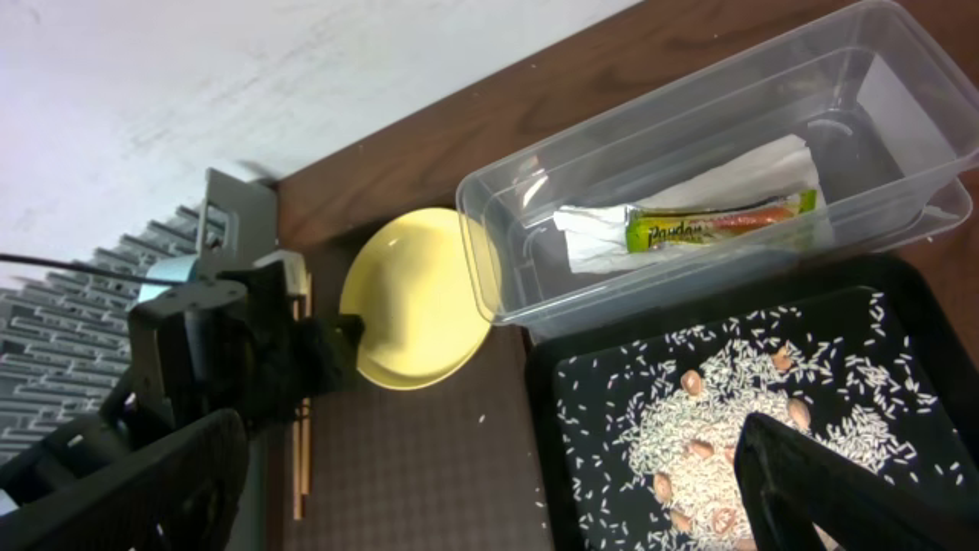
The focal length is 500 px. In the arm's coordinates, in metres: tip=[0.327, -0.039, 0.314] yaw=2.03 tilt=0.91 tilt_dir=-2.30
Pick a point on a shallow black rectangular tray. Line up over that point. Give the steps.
Shallow black rectangular tray: at (872, 274)
Going straight down, the gripper lands at: (676, 473)
Offset right in the image ≈ 0.147 m
Offset up in the image ≈ 0.127 m
Image right, in the arm's axes = (cos(yaw), sin(yaw)) = (cos(2.03), sin(2.03)) = (-0.443, 0.896)
Image up, in the arm's axes = (-sin(yaw), cos(yaw)) = (-0.896, -0.443)
Move = offset right * image right + offset up * image up = 0.147 * (-0.443, 0.896) + 0.127 * (-0.896, -0.443) = (-0.179, 0.075) m
Goal = tip + move = (0.327, -0.039) + (-0.179, 0.075) = (0.148, 0.036) m
Distance to move = sqrt((-0.179)^2 + 0.075^2) = 0.194 m
Lined up already (within 0.02 m)? 0.194 >= 0.02, so no
